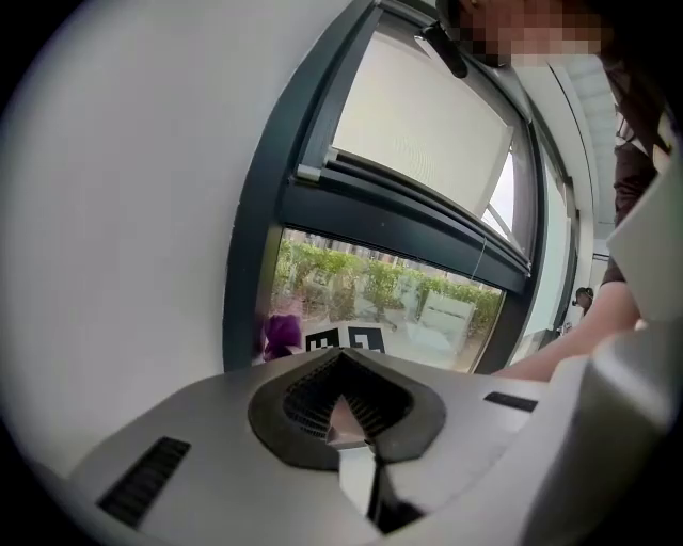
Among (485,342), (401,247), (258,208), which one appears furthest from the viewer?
(485,342)

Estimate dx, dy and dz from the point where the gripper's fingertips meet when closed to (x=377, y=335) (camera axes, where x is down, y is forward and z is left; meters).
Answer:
(0.027, 0.076, -0.036)

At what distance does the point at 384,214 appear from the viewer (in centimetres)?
23.3

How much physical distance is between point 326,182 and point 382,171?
3.38 inches

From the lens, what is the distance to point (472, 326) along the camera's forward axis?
48.9cm

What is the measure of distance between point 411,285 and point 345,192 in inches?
11.18

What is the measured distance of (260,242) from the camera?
164 mm

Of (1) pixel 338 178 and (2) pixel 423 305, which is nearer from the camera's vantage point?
(1) pixel 338 178

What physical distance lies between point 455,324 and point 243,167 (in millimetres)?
654

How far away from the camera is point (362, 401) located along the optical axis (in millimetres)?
78

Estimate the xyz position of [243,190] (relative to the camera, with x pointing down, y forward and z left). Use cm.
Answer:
(-8.5, 14.7, 10.4)

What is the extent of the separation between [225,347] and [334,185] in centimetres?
26.2

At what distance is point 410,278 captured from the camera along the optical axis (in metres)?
0.379

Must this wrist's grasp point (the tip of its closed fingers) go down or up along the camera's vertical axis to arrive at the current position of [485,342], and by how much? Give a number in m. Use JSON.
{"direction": "down", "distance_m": 0.261}

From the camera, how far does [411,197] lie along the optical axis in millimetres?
224

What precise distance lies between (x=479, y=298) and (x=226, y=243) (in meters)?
0.705

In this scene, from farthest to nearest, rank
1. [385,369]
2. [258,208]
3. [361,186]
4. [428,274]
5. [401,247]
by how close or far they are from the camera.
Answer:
[428,274] → [401,247] → [361,186] → [258,208] → [385,369]

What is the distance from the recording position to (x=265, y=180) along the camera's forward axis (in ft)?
0.497

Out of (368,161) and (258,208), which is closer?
(258,208)

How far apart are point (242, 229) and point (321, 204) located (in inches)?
4.21

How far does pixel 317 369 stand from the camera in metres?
0.077

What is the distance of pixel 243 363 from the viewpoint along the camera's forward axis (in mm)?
186

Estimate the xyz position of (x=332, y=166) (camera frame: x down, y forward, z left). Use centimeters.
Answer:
(-13.4, 18.9, 1.2)

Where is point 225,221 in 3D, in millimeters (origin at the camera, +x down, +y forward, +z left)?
(-52, 147, 123)

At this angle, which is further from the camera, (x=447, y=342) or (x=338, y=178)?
(x=447, y=342)

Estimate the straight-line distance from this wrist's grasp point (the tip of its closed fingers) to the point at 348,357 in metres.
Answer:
0.019

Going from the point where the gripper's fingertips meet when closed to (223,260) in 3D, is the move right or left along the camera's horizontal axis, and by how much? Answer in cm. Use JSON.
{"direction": "left", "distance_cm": 13.8}
